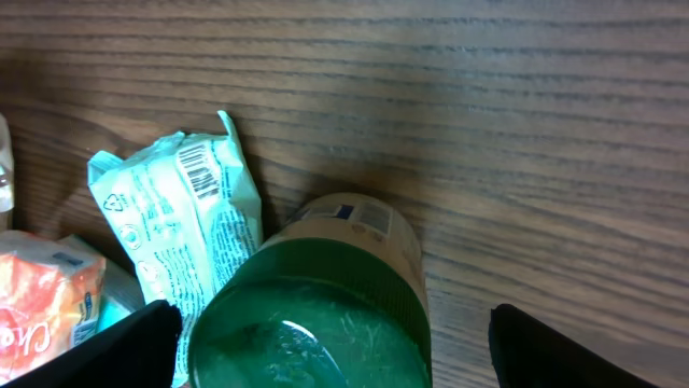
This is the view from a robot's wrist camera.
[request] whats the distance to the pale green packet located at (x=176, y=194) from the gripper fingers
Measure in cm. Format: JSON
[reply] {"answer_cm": 10.1}
